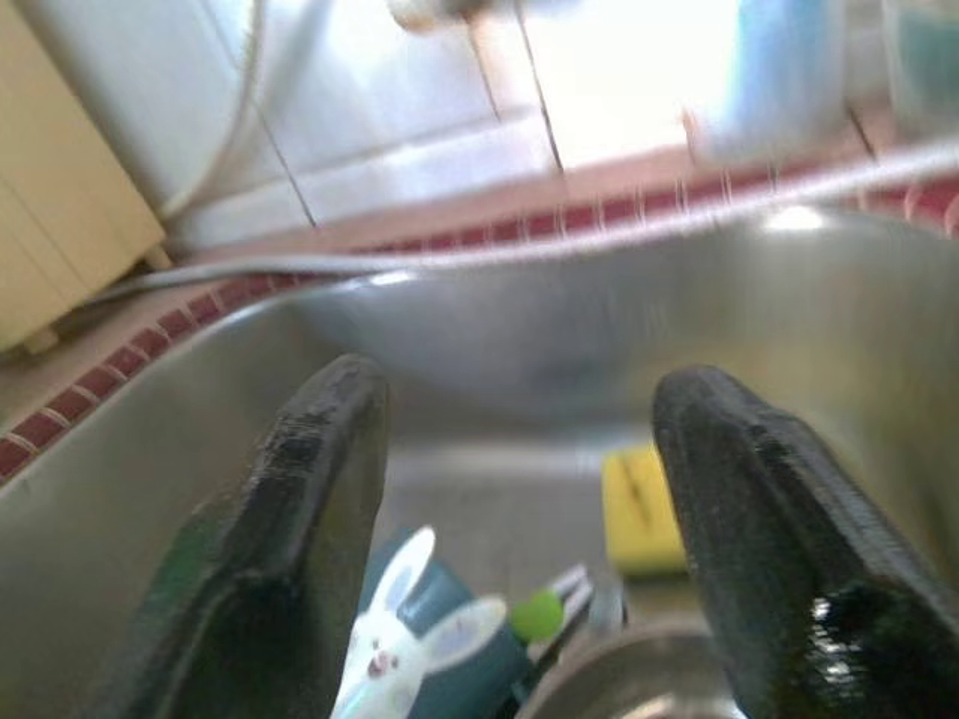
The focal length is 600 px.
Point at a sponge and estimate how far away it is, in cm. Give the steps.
Location: (645, 542)
Opposite edges: (620, 452), (651, 576)
Size in the image = √((651 - 620)² + (576 - 452)²) = 128 px
Actual size ≈ 6.5 cm
Depth = focal length × actual size / size in the image = 600 × 6.5 / 128 = 30.5 cm
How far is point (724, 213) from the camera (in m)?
0.240
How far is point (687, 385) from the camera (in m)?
0.093
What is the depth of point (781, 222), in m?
0.234
